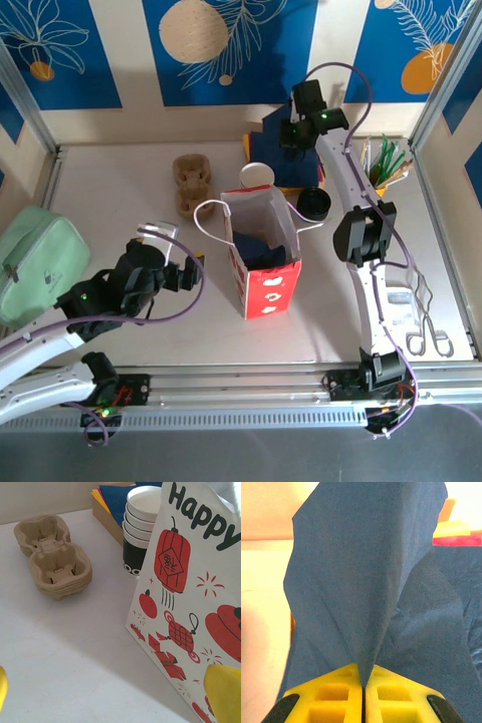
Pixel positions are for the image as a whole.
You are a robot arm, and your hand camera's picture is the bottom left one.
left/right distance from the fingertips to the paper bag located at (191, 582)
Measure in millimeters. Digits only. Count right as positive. +76
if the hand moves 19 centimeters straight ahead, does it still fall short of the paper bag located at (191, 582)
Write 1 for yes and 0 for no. 0
